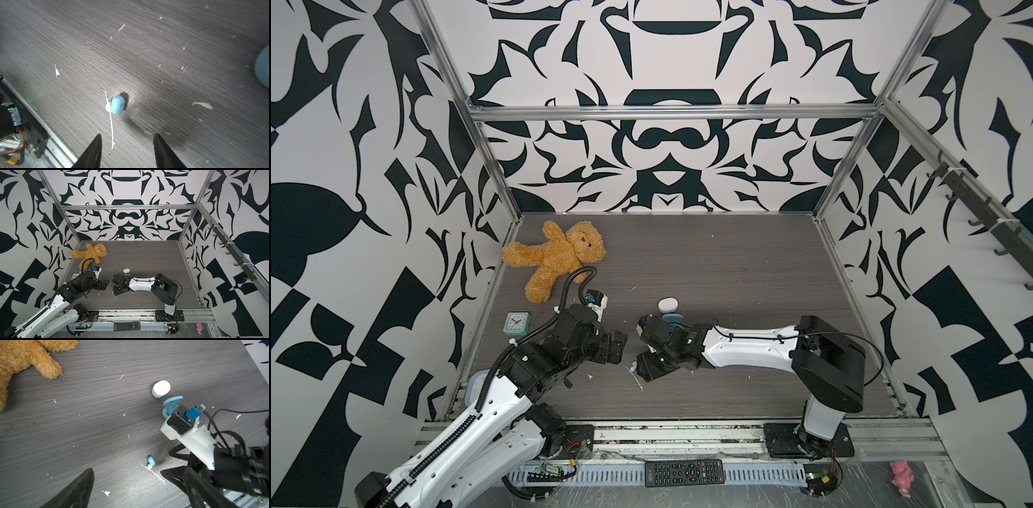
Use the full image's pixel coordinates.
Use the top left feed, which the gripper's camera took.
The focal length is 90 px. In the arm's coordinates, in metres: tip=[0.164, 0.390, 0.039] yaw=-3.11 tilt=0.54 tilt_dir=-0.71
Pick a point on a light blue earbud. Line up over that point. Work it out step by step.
Light blue earbud: pixel (117, 104)
Spot straight below the gripper: (135, 126)
Offset right in the picture ≈ -0.017 m
Offset up in the picture ≈ 0.027 m
Picture right, in the arm's axes = (cos(yaw), sin(yaw)) = (cos(-3.11), sin(-3.11)) = (-1.000, -0.032)
Picture up, in the arm's axes = (-sin(yaw), cos(yaw)) = (0.032, -1.000)
Move = offset right × picture right + offset up × picture up = -0.017 × (-1.000, -0.032) + 0.027 × (0.032, -1.000) = (0.018, -0.026) m
New position = tip + move = (0.164, 0.390) + (0.018, -0.026) = (0.182, 0.364) m
Distance to move = √(0.018² + (-0.026)²) = 0.032 m
Lined up already (within 0.02 m)? 0.032 ≥ 0.02, so no
